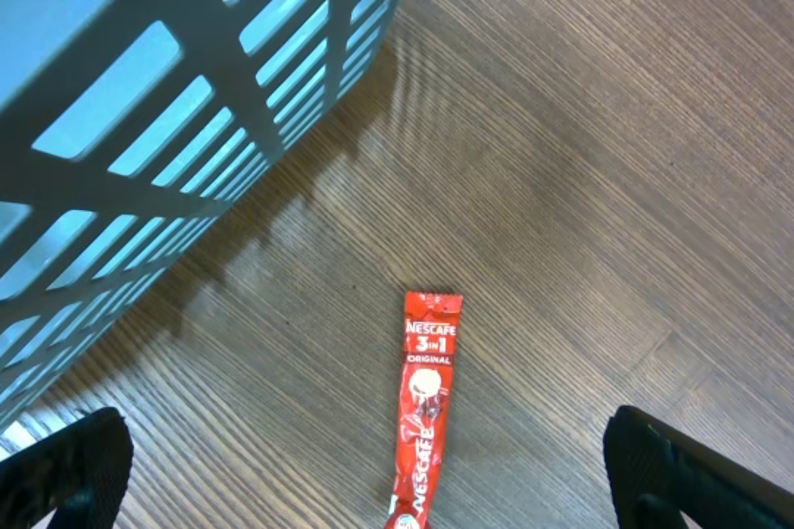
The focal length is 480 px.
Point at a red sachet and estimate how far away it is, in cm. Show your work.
Location: (433, 309)
Endpoints: (399, 409), (447, 414)
Size in pixels = √((447 - 399)² + (414 - 409)²) = 48 px
Actual size ≈ 2.8 cm
Distance from the camera = focal length × actual size / size in pixels = 480 × 2.8 / 48 = 28.0 cm
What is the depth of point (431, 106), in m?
0.29
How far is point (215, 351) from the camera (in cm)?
28.6
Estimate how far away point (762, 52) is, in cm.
30.0
